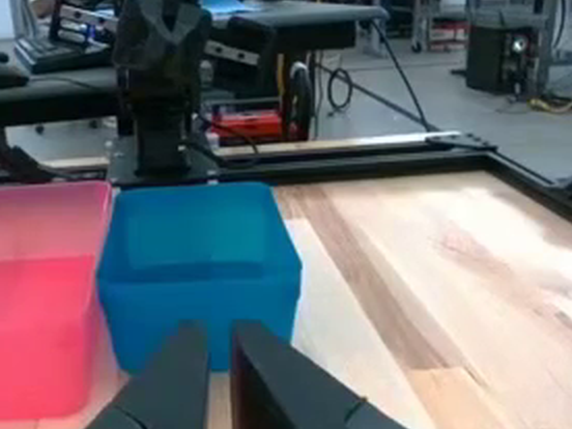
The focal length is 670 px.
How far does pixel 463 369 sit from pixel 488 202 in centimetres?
31.7

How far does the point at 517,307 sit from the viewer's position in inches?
20.01

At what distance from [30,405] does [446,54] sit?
562.6cm

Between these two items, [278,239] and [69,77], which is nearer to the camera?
[278,239]

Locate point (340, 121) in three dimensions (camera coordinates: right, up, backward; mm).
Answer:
(295, 541, -4084)

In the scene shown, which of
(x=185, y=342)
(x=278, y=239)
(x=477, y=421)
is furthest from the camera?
(x=278, y=239)

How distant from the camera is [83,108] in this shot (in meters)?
1.12

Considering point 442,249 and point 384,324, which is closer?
point 384,324

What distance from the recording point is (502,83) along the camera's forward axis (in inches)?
197.51

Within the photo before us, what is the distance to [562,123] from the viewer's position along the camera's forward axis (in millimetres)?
4307

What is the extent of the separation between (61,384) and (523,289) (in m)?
0.35

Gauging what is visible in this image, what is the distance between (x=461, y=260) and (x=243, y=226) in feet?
0.58

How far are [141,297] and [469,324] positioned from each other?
22.7 centimetres

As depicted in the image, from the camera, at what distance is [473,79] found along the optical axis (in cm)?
521.4

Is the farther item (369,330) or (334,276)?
(334,276)

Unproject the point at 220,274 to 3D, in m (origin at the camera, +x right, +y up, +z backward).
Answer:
(-0.055, -0.049, -0.551)

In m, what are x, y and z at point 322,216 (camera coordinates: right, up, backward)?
(0.032, -0.002, -0.678)

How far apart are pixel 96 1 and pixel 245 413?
551 millimetres

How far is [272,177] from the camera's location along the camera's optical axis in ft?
2.60

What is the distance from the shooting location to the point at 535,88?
4.90 meters

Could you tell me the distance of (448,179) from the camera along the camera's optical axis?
2.604 feet

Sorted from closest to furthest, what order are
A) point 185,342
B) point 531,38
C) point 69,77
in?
point 185,342, point 69,77, point 531,38

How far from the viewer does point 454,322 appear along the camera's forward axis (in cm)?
48.6
